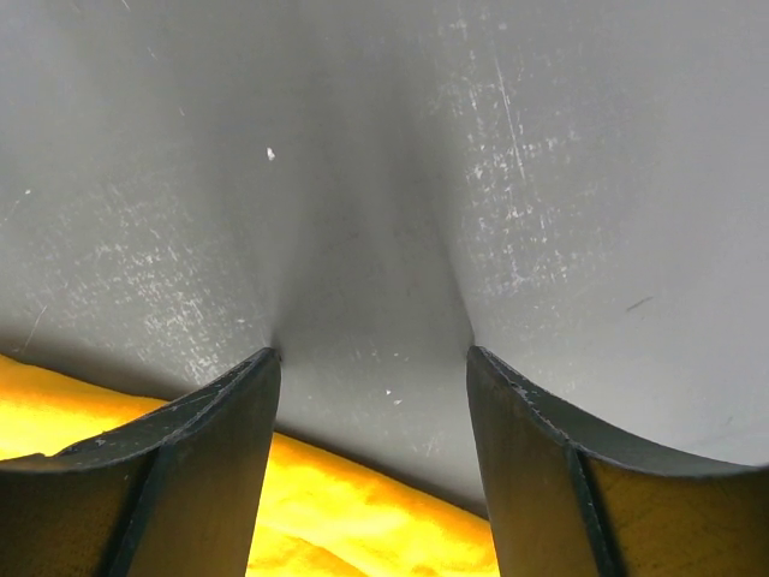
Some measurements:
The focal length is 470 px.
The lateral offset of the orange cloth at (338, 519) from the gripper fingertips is 13 mm to the left.
